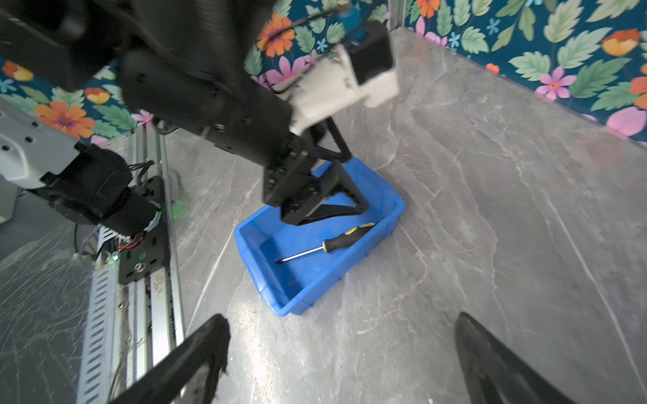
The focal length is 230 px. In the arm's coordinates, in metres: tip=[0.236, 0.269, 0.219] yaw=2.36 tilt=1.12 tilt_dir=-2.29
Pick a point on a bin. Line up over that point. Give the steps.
Bin: at (280, 304)
Spot straight below the gripper: (359, 359)
Gap right in the image ≈ -0.085 m
Gap up in the image ≈ 0.048 m
Image right, in the arm's axes = (cos(yaw), sin(yaw)) = (cos(2.36), sin(2.36)) = (-0.710, 0.704)
Image up, in the arm's axes = (-sin(yaw), cos(yaw)) = (-0.704, -0.710)
Move = gap right * image right + gap up * image up = -0.085 * (-0.710, 0.704) + 0.048 * (-0.704, -0.710) = (0.027, -0.094) m
Goal = tip + move = (0.236, 0.269) + (0.027, -0.094) = (0.263, 0.175) m
Distance to move = sqrt(0.027^2 + (-0.094)^2) = 0.098 m
Lined up to begin with (within 0.02 m)? 0.098 >= 0.02, so no
